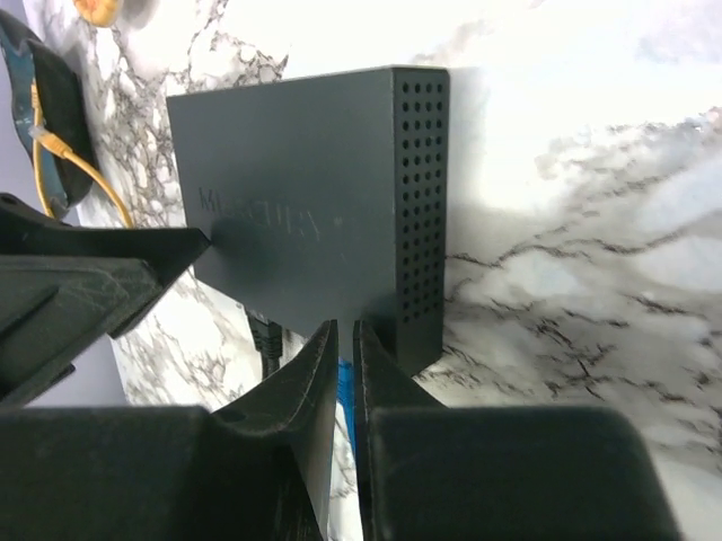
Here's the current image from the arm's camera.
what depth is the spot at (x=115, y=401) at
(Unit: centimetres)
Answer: 68.7 centimetres
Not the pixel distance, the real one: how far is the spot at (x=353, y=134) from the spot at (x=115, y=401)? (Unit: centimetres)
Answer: 72.0 centimetres
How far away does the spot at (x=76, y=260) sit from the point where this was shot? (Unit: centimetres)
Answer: 16.8 centimetres
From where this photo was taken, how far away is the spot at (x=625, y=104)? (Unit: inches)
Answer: 4.0 inches
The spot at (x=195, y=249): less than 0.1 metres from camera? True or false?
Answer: False
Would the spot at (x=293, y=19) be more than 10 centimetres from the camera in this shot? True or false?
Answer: True
